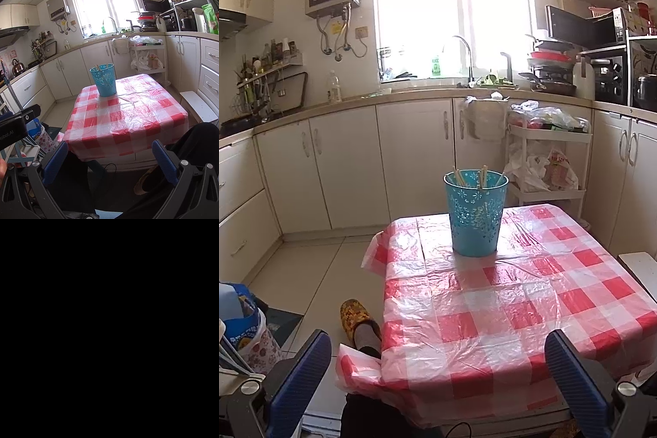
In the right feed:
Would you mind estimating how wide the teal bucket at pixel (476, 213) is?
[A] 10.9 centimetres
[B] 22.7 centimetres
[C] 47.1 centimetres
[A] 10.9 centimetres

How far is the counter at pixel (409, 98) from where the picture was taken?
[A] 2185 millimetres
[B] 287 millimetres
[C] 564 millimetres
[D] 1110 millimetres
[D] 1110 millimetres

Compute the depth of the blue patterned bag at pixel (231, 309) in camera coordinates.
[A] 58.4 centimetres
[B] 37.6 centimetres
[A] 58.4 centimetres

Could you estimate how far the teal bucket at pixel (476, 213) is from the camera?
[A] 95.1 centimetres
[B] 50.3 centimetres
[B] 50.3 centimetres

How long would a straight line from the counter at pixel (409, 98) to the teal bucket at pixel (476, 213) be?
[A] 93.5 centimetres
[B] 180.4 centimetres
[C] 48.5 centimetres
[A] 93.5 centimetres

